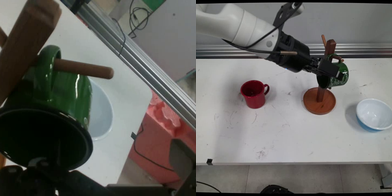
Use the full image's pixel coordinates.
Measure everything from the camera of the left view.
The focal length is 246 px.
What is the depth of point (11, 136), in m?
0.239
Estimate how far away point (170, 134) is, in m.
1.143
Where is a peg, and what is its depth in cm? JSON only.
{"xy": [84, 68], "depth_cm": 18.5}
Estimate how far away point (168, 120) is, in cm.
110.8
